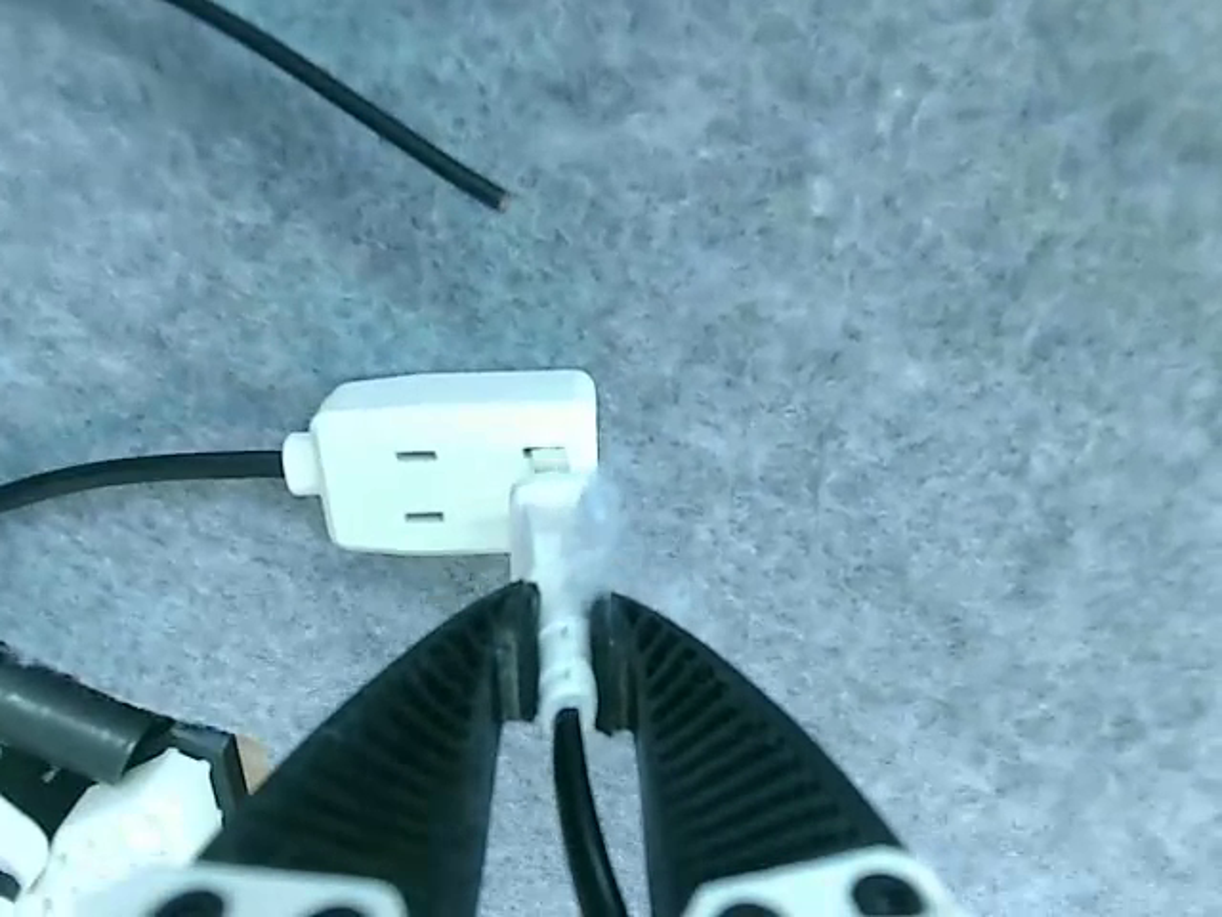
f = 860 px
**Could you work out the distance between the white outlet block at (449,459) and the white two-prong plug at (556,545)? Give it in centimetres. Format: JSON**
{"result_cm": 2.8}

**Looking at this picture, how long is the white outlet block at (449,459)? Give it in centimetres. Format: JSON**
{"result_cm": 5.7}

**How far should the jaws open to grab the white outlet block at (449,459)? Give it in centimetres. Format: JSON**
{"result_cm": 3.2}

